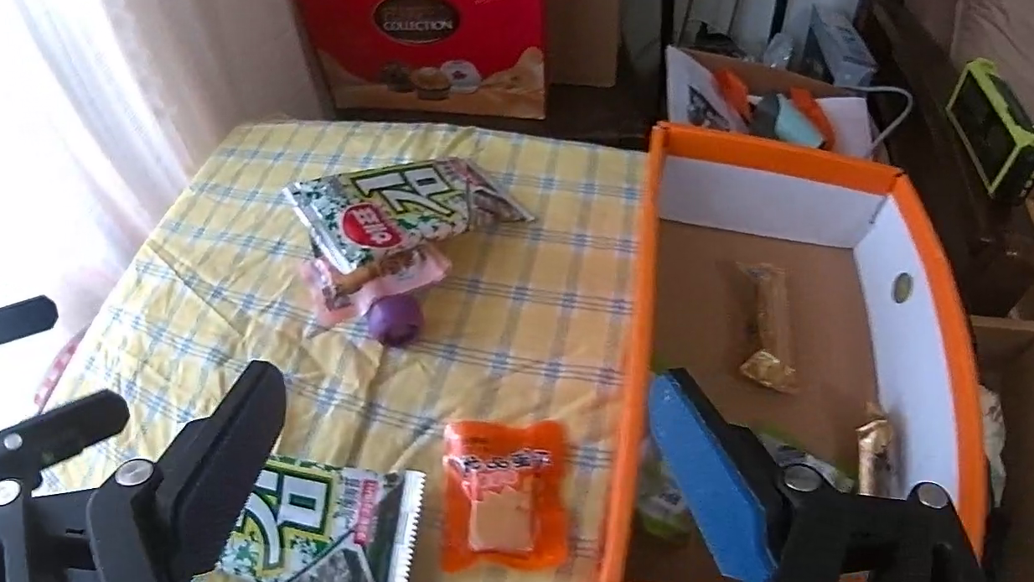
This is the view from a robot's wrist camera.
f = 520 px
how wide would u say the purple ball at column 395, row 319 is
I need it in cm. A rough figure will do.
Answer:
Around 3 cm
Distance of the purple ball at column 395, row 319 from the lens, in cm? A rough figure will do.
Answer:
Around 27 cm
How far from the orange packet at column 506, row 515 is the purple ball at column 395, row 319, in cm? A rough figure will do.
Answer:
Around 12 cm
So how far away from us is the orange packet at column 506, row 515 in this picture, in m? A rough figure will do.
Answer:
Around 0.21 m
